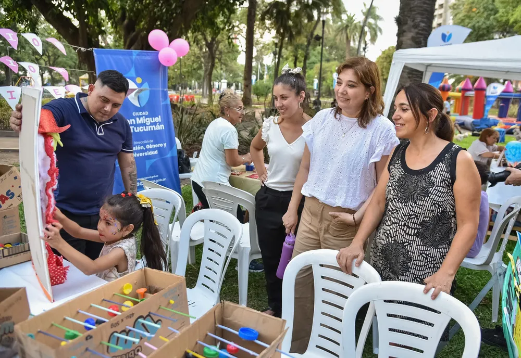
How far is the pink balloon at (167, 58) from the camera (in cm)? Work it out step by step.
Edge pixels: (167, 46), (167, 66)
Real size ≈ 27.4 cm
Apparent size = 66 − 46 = 20 px
Focal length ≈ 390 px
Depth = focal length × real size ÷ apparent size = 390 × 27.4 ÷ 20 = 534.3 cm
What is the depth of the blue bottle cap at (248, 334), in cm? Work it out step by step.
Edge pixels: (238, 331), (258, 336)
Real size ≈ 6.0 cm
Apparent size = √((258 − 238)² + (336 − 331)²) = 21 px
Depth = focal length × real size ÷ apparent size = 390 × 6.0 ÷ 21 = 111.4 cm
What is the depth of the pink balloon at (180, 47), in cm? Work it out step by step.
Edge pixels: (173, 39), (186, 54)
Real size ≈ 28.8 cm
Apparent size = √((186 − 173)² + (54 − 39)²) = 20 px
Depth = focal length × real size ÷ apparent size = 390 × 28.8 ÷ 20 = 561.6 cm
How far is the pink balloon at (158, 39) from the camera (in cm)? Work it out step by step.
Edge pixels: (158, 29), (158, 50)
Real size ≈ 32.8 cm
Apparent size = 50 − 29 = 21 px
Depth = focal length × real size ÷ apparent size = 390 × 32.8 ÷ 21 = 609.1 cm
